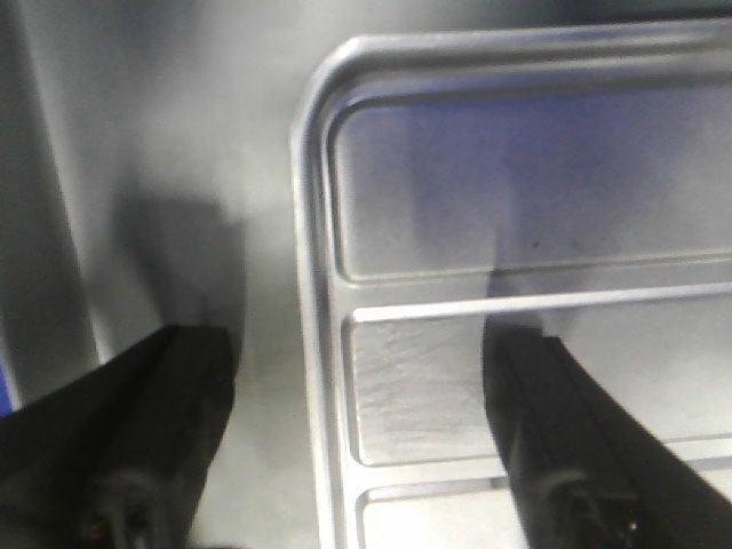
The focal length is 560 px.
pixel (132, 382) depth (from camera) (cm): 9.5
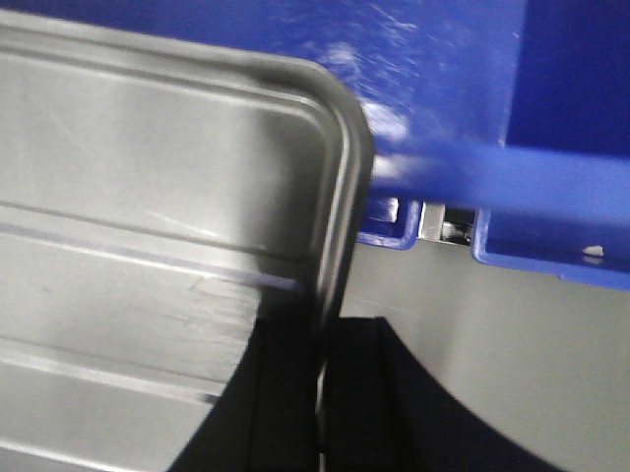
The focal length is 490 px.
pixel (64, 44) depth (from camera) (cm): 10.8
